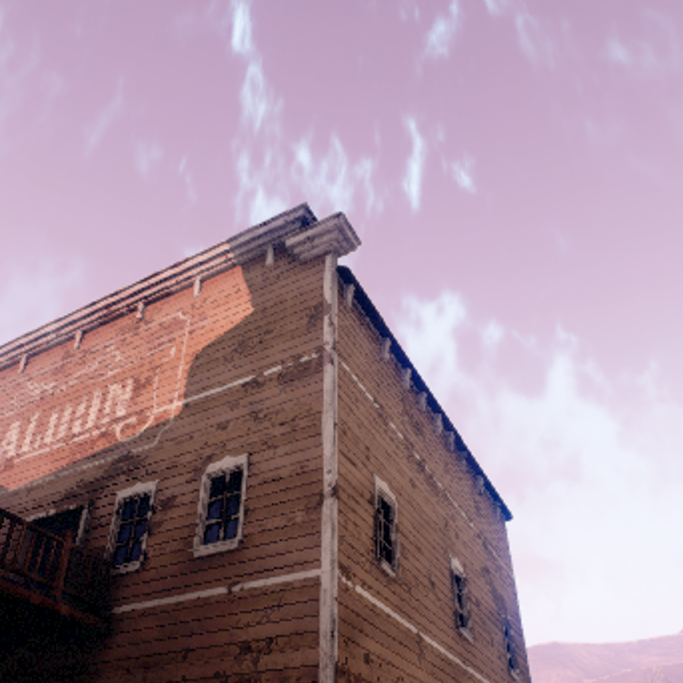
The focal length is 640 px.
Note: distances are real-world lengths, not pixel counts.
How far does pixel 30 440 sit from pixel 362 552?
871 centimetres

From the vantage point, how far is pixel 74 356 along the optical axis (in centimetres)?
1531

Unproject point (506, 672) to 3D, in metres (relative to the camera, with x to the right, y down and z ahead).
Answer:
(4.08, 8.21, 15.07)

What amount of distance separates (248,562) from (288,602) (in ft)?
3.43

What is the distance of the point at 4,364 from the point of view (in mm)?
16611

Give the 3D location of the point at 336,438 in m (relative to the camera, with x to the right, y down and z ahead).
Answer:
(-0.09, 1.58, 10.05)

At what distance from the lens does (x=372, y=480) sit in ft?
36.0

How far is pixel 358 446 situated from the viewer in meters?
10.9

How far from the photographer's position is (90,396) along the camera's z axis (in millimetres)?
13934

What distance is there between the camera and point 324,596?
8263 mm

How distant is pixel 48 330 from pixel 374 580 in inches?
431

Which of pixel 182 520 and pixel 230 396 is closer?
pixel 182 520

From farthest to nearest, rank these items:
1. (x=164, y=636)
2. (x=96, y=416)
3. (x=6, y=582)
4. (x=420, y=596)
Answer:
1. (x=96, y=416)
2. (x=420, y=596)
3. (x=164, y=636)
4. (x=6, y=582)

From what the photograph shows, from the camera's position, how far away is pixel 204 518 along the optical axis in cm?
1021

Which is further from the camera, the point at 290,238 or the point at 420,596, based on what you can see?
the point at 290,238

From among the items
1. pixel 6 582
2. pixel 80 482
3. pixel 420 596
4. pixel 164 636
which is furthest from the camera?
pixel 80 482

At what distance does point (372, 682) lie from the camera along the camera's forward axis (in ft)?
27.8

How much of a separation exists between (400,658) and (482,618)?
18.7 ft

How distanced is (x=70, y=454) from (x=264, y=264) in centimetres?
571

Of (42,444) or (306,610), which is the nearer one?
(306,610)

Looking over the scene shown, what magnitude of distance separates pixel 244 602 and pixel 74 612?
2.69 meters

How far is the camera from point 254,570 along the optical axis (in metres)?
9.06

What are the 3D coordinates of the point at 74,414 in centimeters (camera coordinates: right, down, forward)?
(-595, 167, 1383)
